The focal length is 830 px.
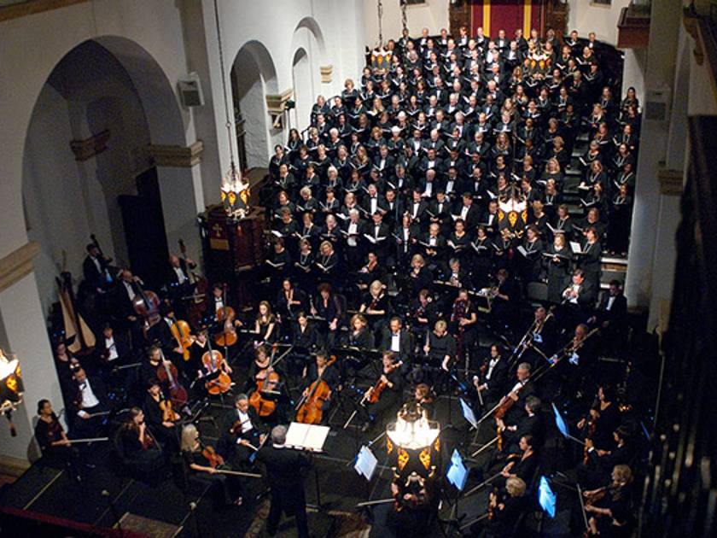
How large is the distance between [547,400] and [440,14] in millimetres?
17480

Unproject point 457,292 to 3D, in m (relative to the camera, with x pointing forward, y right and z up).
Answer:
(12.01, 1.43, -0.34)

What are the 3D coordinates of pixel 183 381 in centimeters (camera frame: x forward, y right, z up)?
(1157, -243, -156)

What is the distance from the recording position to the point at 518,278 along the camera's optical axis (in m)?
12.4

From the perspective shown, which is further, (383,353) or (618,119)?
(618,119)

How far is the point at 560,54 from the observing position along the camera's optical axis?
2216 cm

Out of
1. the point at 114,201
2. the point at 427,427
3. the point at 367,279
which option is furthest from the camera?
the point at 114,201

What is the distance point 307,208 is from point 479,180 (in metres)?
2.98

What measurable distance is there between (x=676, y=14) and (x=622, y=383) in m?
4.75

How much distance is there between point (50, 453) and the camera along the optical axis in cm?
994

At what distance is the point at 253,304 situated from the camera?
1371 cm

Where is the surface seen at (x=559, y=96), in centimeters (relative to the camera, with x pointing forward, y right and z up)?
(1791, 431, 371)

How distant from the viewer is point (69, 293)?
40.3 ft

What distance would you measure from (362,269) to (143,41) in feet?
15.5

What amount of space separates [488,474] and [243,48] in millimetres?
10870

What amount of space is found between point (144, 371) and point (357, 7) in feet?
43.1

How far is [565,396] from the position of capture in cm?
1070

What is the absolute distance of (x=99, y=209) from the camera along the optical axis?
48.7 feet

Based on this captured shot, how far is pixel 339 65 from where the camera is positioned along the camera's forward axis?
68.5 feet

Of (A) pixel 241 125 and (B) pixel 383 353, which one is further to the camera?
(A) pixel 241 125

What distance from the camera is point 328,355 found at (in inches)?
448

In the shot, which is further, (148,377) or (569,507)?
(148,377)

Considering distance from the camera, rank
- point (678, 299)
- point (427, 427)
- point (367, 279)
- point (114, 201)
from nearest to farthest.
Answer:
point (678, 299), point (427, 427), point (367, 279), point (114, 201)
